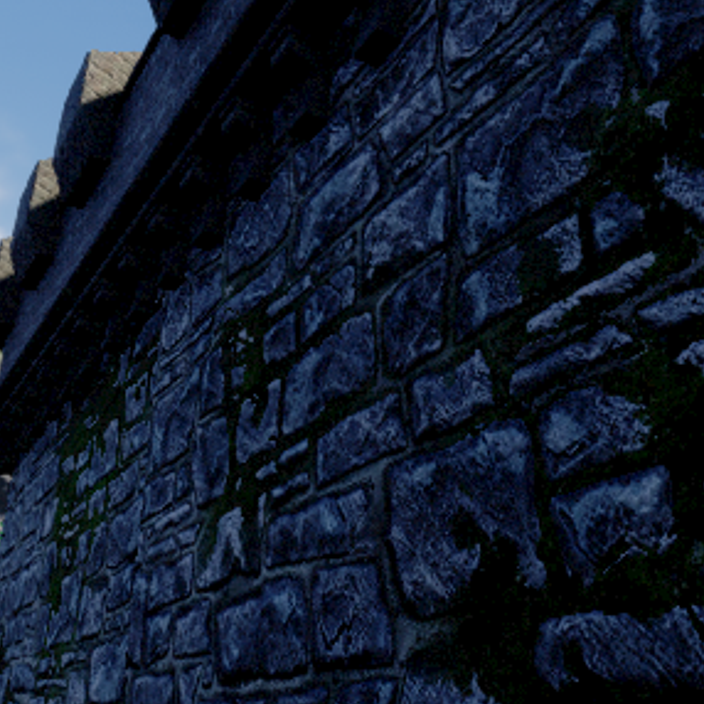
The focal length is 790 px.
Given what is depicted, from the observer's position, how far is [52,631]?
997 cm

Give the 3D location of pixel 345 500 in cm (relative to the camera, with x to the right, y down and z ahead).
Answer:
(-2, 84, 473)

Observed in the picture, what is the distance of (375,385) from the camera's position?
15.4 ft

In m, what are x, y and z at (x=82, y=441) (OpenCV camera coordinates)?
(-3.50, 1.11, 10.75)

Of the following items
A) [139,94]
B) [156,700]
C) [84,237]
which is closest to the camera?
[156,700]

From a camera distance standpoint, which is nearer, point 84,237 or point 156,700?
point 156,700

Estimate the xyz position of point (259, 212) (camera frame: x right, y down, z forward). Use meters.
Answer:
(-0.79, -1.25, 6.87)

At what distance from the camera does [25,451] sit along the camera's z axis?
13960mm

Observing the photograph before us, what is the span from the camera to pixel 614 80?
338 centimetres

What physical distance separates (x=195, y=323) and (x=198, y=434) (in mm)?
1214

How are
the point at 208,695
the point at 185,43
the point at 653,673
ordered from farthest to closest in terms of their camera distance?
the point at 185,43
the point at 208,695
the point at 653,673

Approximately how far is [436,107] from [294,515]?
9.02 feet

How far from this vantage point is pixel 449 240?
429 cm

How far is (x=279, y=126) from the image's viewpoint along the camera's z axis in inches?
271

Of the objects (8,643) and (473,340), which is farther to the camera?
(8,643)

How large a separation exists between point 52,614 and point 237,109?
6725 millimetres

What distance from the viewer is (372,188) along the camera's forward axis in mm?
5159

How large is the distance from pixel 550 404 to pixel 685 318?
748 mm

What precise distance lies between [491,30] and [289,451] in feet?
9.89

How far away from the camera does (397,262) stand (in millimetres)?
4717

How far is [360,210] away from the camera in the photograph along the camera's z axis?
5.25m

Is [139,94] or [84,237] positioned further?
[84,237]

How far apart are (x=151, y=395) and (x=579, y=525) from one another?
20.2 feet
